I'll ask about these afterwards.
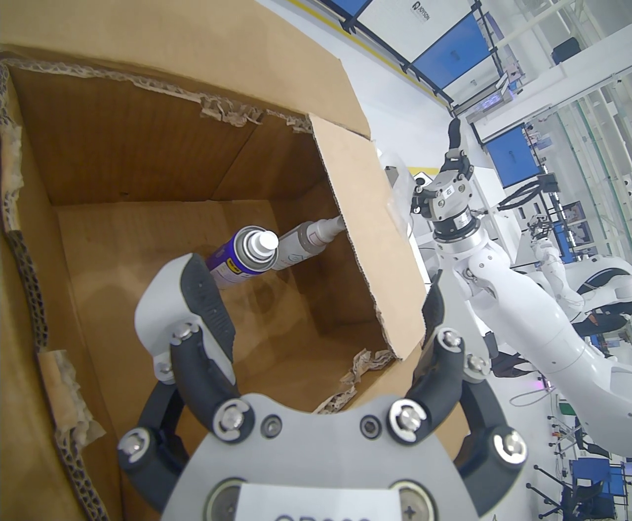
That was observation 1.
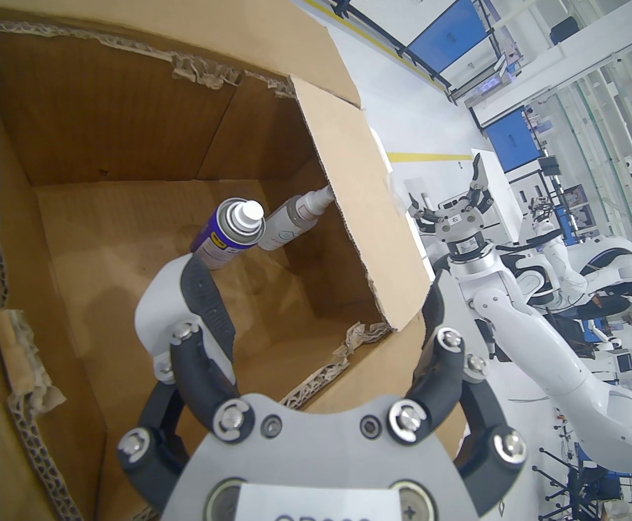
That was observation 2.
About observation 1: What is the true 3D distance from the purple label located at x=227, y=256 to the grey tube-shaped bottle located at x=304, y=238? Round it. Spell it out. eight centimetres
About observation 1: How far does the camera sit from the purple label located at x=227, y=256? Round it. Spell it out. twenty-one centimetres
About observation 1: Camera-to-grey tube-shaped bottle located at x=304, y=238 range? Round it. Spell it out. twenty-five centimetres
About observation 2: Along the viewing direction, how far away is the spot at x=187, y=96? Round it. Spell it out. seventeen centimetres
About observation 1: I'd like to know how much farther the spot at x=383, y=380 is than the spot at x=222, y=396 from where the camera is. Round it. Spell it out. twelve centimetres
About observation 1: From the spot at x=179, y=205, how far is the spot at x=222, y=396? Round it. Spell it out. twenty-seven centimetres
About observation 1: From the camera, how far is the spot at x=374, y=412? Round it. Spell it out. six centimetres
